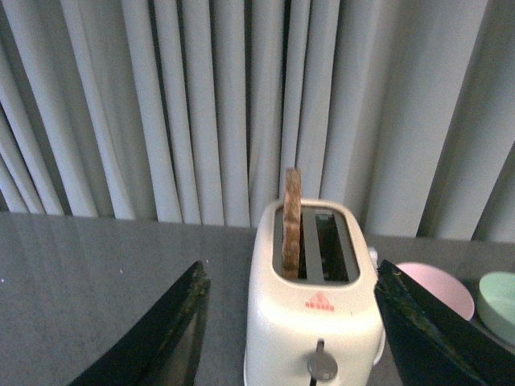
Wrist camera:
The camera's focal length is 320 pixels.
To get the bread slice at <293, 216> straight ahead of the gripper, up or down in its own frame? To aim directly at the bread slice at <293, 216>, the end effector must shift, in its own frame, down.
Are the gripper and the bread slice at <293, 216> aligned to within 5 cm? no
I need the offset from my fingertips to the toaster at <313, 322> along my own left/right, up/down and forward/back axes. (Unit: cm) 3.8 cm right, 15.4 cm down and 10.2 cm forward in the hand's frame.
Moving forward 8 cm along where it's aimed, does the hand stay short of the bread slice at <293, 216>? yes
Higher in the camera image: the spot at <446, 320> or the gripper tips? In the camera image, the gripper tips appear higher than the spot at <446, 320>.
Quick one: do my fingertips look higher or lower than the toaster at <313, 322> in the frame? In the frame, the fingertips appear higher than the toaster at <313, 322>.
